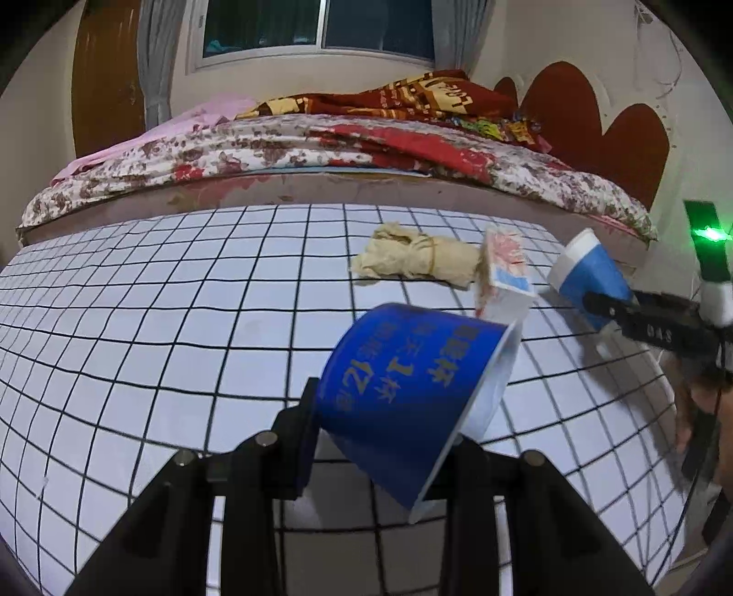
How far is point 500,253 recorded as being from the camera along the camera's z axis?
0.664 ft

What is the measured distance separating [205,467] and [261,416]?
0.076 metres

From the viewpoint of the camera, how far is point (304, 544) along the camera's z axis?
9.6cm

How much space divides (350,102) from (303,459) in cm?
142.7

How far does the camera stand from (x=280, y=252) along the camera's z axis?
0.267 meters

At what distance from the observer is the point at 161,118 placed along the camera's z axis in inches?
43.37

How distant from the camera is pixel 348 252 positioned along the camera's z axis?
0.273 m

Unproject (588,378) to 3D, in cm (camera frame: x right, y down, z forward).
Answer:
(19.3, 5.5, 17.1)

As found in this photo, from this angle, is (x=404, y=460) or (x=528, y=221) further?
(x=528, y=221)

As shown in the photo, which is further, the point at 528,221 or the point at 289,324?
the point at 528,221

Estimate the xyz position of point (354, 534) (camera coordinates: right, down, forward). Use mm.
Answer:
(-2, 104, 102)

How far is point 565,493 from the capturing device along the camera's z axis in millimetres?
48

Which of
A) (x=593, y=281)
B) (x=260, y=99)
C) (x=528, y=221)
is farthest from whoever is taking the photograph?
(x=260, y=99)

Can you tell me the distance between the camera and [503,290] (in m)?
0.170

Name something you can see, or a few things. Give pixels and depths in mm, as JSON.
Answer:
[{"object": "blue tub", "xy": [408, 390], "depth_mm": 80}, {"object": "gridded table", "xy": [138, 321], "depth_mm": 183}]

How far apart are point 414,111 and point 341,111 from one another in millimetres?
339

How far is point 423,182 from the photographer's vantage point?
1.336 ft

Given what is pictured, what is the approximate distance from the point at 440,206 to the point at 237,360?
1.308ft
